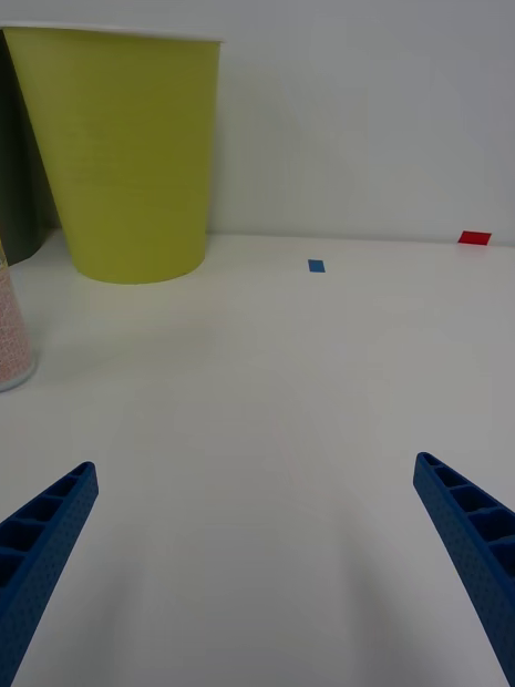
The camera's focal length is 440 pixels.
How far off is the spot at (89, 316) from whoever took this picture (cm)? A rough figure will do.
41
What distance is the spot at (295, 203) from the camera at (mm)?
603
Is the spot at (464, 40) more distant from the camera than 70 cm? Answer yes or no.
No
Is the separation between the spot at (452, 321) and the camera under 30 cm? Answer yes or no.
No
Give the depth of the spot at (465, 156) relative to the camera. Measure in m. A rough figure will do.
0.57
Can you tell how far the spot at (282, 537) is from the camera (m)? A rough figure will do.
0.23
